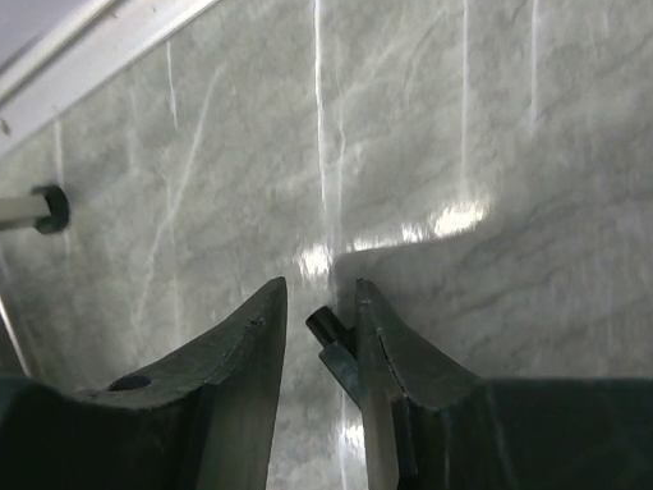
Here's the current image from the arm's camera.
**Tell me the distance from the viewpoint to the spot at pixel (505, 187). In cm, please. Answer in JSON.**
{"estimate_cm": 12.4}

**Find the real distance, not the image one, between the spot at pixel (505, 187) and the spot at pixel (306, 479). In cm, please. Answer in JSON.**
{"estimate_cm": 12.0}

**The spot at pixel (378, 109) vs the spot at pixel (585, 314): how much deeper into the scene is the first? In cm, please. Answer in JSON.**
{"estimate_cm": 2.1}

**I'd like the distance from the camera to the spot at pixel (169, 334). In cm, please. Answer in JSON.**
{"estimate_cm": 20.5}

